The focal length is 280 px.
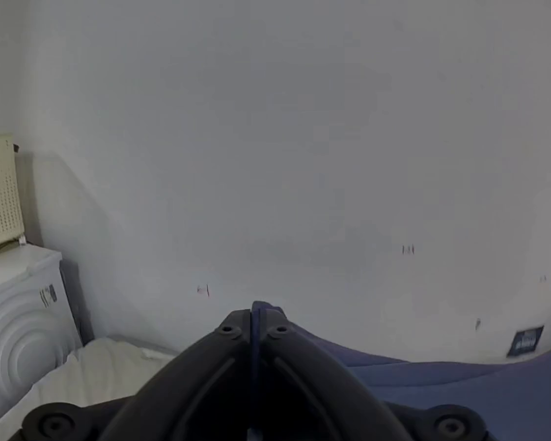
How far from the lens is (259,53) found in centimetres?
69.6

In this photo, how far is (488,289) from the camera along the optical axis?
2.510ft

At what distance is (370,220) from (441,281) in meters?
0.322

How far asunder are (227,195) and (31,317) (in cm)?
87.1

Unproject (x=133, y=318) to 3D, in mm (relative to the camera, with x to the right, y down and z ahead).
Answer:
(-582, 427, 1036)

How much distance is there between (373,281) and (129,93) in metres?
1.003

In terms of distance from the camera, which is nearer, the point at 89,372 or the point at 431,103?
the point at 431,103

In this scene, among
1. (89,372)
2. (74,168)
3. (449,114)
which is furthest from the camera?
(74,168)

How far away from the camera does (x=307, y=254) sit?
83.1cm

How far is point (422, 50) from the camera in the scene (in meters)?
0.620

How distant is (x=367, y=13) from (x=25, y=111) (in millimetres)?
1484

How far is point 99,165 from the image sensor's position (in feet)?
2.891

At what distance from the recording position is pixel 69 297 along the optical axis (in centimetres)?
110.7

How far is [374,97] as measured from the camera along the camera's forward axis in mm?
682

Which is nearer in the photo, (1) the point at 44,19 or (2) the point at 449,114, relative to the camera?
(2) the point at 449,114

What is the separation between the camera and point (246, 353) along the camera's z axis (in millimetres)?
90

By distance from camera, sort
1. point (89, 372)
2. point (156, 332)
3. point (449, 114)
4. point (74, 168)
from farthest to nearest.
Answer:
1. point (156, 332)
2. point (74, 168)
3. point (89, 372)
4. point (449, 114)

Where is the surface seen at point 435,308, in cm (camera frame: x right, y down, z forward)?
(52.9, 30.0, 81.0)

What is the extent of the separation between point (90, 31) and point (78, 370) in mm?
1264

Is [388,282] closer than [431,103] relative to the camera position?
No

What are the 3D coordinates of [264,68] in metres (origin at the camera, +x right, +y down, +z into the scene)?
(-0.025, -0.424, 0.707)

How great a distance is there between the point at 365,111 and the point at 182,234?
677mm

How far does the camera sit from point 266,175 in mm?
790
